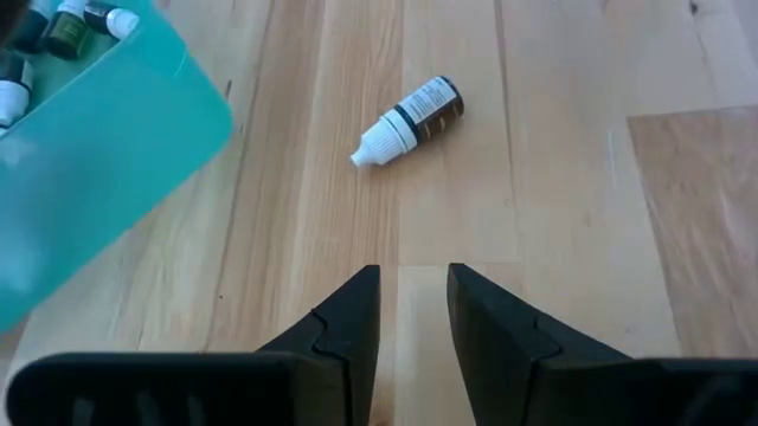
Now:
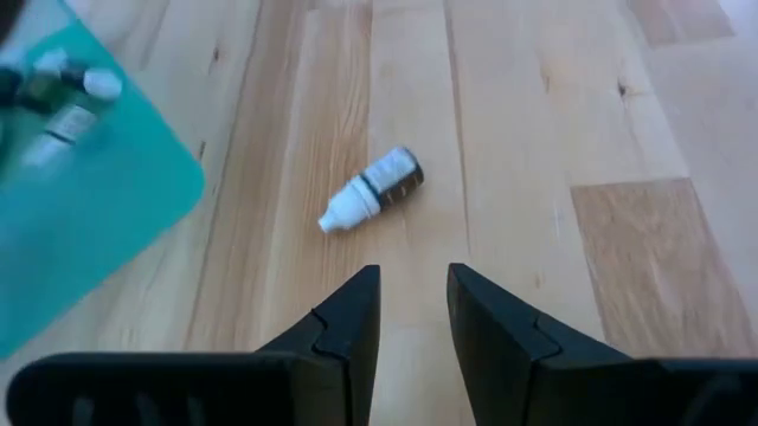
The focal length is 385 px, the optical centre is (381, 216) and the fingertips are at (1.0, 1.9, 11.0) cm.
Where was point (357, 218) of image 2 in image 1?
[391, 153]
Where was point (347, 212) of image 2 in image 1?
[381, 147]
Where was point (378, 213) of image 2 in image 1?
[414, 147]
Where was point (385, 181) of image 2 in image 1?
[422, 113]
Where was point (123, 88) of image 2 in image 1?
[144, 25]
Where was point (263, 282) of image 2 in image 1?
[294, 219]
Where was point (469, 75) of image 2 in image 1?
out of view
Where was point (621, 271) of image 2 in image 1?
[684, 205]
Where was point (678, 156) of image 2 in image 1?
[754, 81]
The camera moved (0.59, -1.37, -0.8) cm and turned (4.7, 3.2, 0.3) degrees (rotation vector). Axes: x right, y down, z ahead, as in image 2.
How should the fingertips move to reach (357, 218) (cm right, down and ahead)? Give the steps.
Same point in image 1: (391, 153)
Lens distortion: small
With the camera's turn undone = (391, 153) rotated by (-4.7, -3.2, -0.3) degrees = (369, 185)
Shift in y = 185 - 218 = -33 px
Pixels from centre = 185 - 216 = -31 px
Depth = (focal length × move down - pixels from centre × move ahead) / shift = (385 × (-1.37) - (-31) × (-0.8)) / (-33) = (-527.45 - 24.8) / (-33) = -552.25 / (-33) = 16.7 cm
Right of the camera = (x - centre x) × depth / focal length = (357 - 381) × 16.7 / 385 = -1.0 cm
Down from the camera = (y - centre y) × depth / focal length = (218 - 216) × 16.7 / 385 = 0.1 cm
Offset = (right, down, depth) - fingertips = (-1.0, 0.1, 16.7) - (1.0, 1.9, 11.0) = (-2.0, -1.8, 5.7) cm
Is that point where the fingertips would close? no
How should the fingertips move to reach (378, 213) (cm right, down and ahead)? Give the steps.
Same point in image 1: (414, 147)
Lens distortion: small
With the camera's turn undone = (414, 147) rotated by (-4.7, -3.2, -0.3) degrees = (392, 179)
Shift in y = 179 - 213 = -34 px
Pixels from centre = 179 - 216 = -37 px
Depth = (focal length × move down - pixels from centre × move ahead) / shift = (385 × (-1.37) - (-37) × (-0.8)) / (-34) = (-527.45 - 29.6) / (-34) = -557.05 / (-34) = 16.4 cm
Right of the camera = (x - centre x) × depth / focal length = (378 - 381) × 16.4 / 385 = -0.1 cm
Down from the camera = (y - centre y) × depth / focal length = (213 - 216) × 16.4 / 385 = -0.1 cm
Offset = (right, down, depth) - fingertips = (-0.1, -0.1, 16.4) - (1.0, 1.9, 11.0) = (-1.1, -2.0, 5.4) cm
Is that point where the fingertips would close? no
